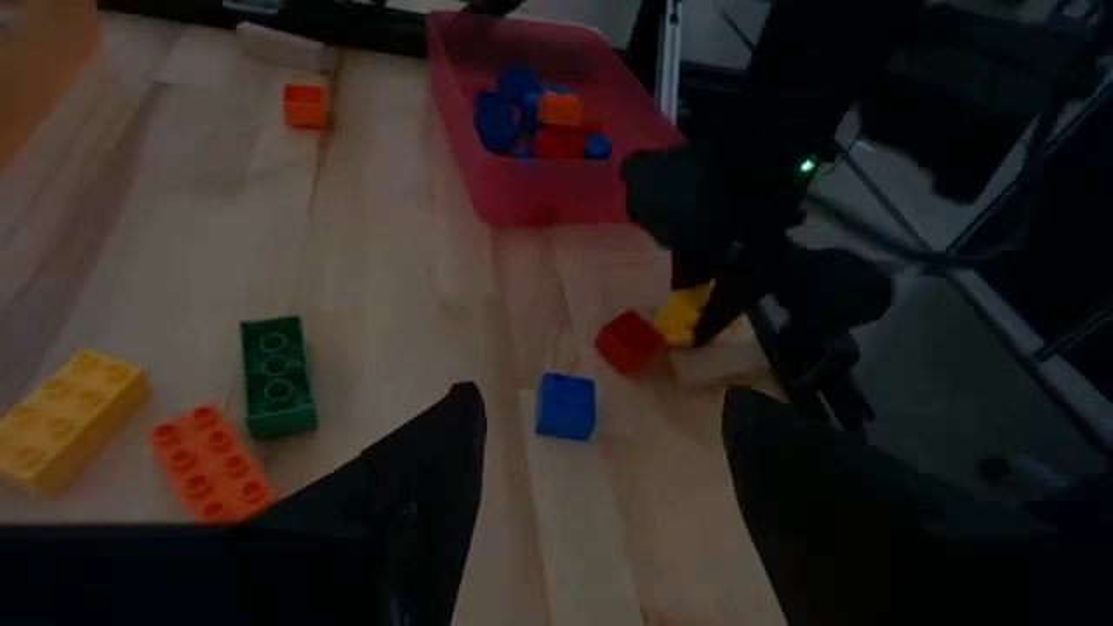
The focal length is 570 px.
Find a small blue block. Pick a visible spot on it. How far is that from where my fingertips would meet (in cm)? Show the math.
Where the fingertips would meet: pixel (612, 416), depth ≈ 11.0 cm
Small blue block: pixel (566, 393), depth ≈ 32.9 cm
Forward = object depth − fingertip depth = 32.9 − 11.0 = 21.9 cm
Right of the fingertips ≈ -0.7 cm
Down from the fingertips ≈ 2.5 cm
Total distance = √(forward² + right² + down²) = √(21.9² + (-0.7)² + 2.5²) = 22.1 cm
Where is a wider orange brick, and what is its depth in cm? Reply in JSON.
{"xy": [218, 480], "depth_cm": 25.3}
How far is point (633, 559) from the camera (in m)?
0.295
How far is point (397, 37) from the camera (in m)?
0.595
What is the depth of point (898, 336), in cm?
188.6
